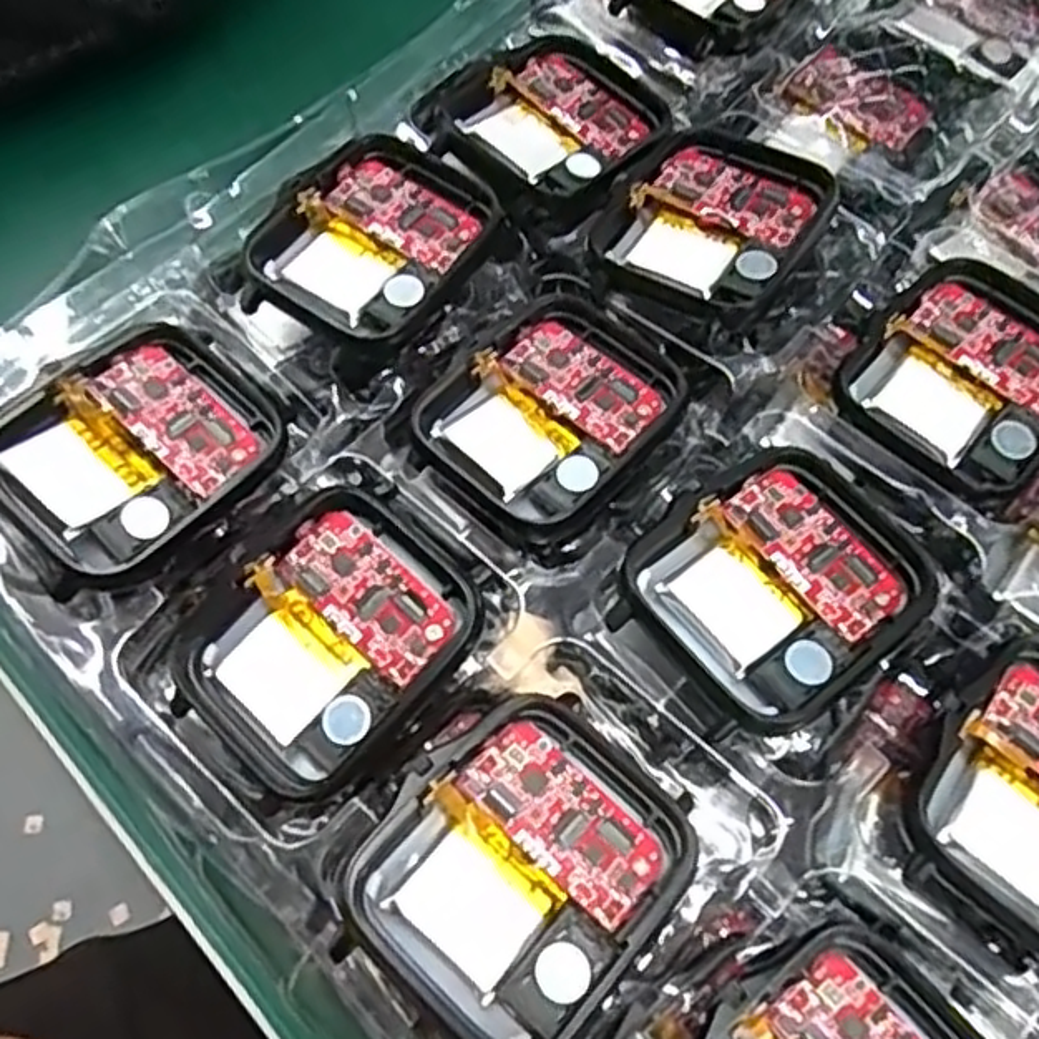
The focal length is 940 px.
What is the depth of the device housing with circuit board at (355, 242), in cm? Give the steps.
Edges: (413, 147), (316, 330)
Actual size ≈ 4.0 cm
Size in pixels = sqrt((413 - 316)^2 + (330 - 147)^2) = 207 px
Depth = focal length * actual size / size in pixels = 940 * 4.0 / 207 = 18.2 cm
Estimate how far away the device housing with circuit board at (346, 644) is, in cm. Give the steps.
Edges: (424, 531), (235, 758)
Actual size ≈ 4.7 cm
Size in pixels = sqrt((424 - 235)^2 + (758 - 531)^2) = 295 px
Depth = focal length * actual size / size in pixels = 940 * 4.7 / 295 = 15.0 cm
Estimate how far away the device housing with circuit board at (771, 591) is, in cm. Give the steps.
Edges: (672, 504), (867, 674)
Actual size ≈ 4.2 cm
Size in pixels = sqrt((867 - 672)^2 + (674 - 504)^2) = 259 px
Depth = focal length * actual size / size in pixels = 940 * 4.2 / 259 = 15.2 cm
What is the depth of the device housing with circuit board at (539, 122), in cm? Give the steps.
Edges: (451, 73), (606, 199)
Actual size ≈ 4.2 cm
Size in pixels = sqrt((606 - 451)^2 + (199 - 73)^2) = 200 px
Depth = focal length * actual size / size in pixels = 940 * 4.2 / 200 = 19.7 cm
